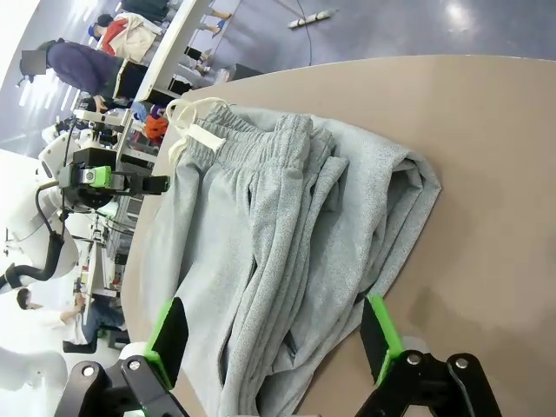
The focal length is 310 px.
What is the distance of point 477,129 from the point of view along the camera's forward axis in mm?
160

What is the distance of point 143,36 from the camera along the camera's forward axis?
320.3cm

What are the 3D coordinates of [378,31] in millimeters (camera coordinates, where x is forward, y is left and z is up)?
(1448, -545, 1008)

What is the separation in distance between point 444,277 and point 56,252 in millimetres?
489

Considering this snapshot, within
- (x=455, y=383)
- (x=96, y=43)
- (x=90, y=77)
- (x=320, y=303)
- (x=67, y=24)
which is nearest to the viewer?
(x=455, y=383)

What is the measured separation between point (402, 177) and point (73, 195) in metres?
0.408

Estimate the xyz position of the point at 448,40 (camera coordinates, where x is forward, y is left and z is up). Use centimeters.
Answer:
(109.1, -75.2, 78.0)

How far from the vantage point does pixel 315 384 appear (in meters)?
0.214

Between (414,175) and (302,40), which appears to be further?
(302,40)

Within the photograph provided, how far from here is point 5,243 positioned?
1902mm

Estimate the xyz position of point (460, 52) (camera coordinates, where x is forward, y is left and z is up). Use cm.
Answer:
(103.8, -76.6, 69.1)

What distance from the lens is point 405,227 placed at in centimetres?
18.8

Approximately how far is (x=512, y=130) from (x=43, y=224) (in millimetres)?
564

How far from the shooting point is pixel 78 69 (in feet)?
6.105

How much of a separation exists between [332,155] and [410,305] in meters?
0.113

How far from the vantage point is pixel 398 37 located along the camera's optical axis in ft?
4.370

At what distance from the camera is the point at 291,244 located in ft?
0.639

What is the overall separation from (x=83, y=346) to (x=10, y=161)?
8.002 feet

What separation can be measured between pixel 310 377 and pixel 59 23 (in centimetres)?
605.3

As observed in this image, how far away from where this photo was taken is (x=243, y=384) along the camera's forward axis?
188 millimetres

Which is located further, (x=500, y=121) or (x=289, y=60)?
(x=289, y=60)

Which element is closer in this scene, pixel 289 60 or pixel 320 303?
pixel 320 303

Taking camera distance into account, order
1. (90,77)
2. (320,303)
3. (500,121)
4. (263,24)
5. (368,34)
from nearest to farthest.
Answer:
(500,121) < (320,303) < (368,34) < (90,77) < (263,24)
